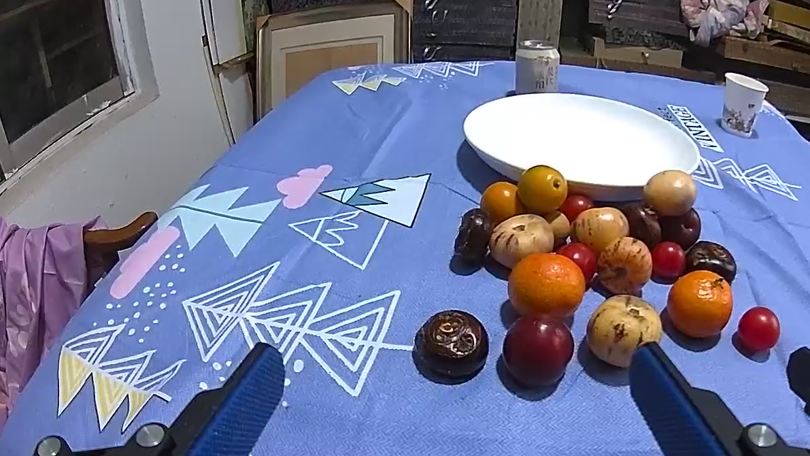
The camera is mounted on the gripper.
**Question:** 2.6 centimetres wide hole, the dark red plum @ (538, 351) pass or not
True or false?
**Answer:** False

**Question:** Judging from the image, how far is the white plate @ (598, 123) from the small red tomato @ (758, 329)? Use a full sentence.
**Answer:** distance from the white plate @ (598, 123) to the small red tomato @ (758, 329) is roughly 36 centimetres

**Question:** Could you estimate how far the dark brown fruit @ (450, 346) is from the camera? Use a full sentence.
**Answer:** In camera coordinates, the dark brown fruit @ (450, 346) has a depth of 23 centimetres.

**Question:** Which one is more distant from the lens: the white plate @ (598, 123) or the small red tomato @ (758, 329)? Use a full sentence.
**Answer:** Of the white plate @ (598, 123) and the small red tomato @ (758, 329), the one with the larger depth is the white plate.

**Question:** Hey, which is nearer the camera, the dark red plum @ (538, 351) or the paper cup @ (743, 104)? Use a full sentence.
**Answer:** Between the dark red plum @ (538, 351) and the paper cup @ (743, 104), the one that comes first in depth is the dark red plum.

